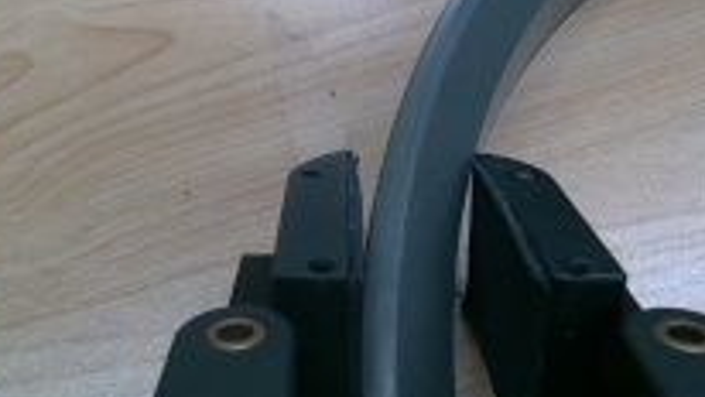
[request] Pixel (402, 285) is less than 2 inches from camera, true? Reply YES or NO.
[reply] NO
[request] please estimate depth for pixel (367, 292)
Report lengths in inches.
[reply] 3.5 inches
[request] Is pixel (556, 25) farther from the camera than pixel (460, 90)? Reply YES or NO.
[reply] YES
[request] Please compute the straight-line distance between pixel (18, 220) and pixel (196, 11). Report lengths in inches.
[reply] 2.0 inches
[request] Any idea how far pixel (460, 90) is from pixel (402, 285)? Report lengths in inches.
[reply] 1.2 inches
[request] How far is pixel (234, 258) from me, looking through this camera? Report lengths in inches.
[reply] 4.5 inches
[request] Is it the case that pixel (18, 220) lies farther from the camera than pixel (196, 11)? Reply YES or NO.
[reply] NO
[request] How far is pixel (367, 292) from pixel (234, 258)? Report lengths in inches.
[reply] 1.3 inches
